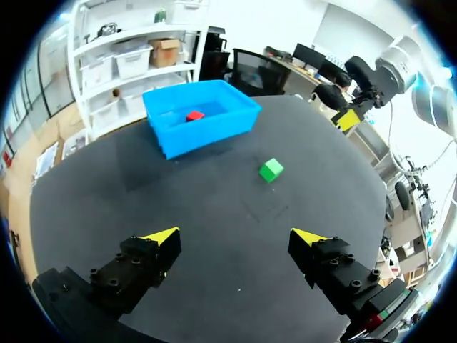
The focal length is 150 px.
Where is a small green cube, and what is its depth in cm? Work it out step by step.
Location: (270, 171)
Edge pixels: (263, 177), (279, 162)
Size in the image = sqrt((279 - 263)^2 + (177 - 162)^2) = 22 px
Physical size: about 4.3 cm
Depth = focal length * physical size / size in the image = 150 * 4.3 / 22 = 29.3 cm
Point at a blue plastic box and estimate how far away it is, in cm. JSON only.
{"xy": [235, 113], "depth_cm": 27.7}
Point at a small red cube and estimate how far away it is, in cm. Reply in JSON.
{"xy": [194, 116], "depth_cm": 30.1}
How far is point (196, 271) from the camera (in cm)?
16.9
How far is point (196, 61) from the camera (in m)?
1.07
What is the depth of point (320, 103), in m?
1.38
